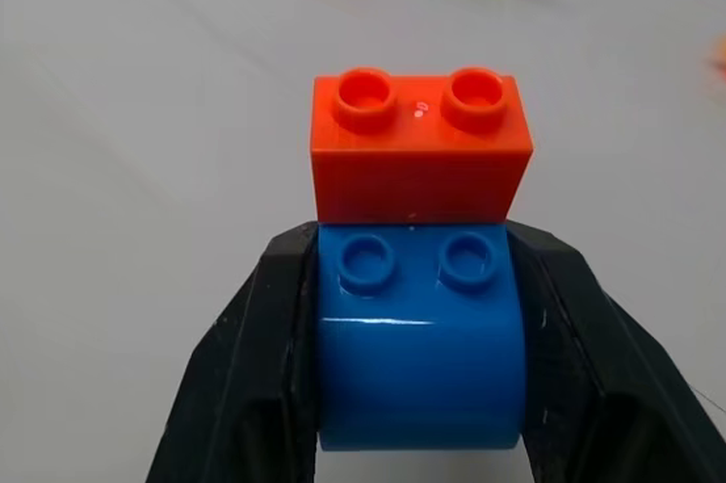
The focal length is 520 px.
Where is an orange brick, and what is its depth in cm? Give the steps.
Location: (407, 150)
Opposite edges: (311, 145), (532, 145)
Size in pixels = 532 - 311 = 221 px
True size ≈ 3.1 cm
Distance from the camera = focal length · true size / size in pixels = 520 · 3.1 / 221 = 7.3 cm
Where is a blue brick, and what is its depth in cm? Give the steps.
Location: (422, 357)
Opposite edges: (420, 226), (420, 448)
Size in pixels = 448 - 226 = 222 px
True size ≈ 3.3 cm
Distance from the camera = focal length · true size / size in pixels = 520 · 3.3 / 222 = 7.7 cm
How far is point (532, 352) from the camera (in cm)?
7.2
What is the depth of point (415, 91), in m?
0.079
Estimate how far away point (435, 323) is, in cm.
7.3
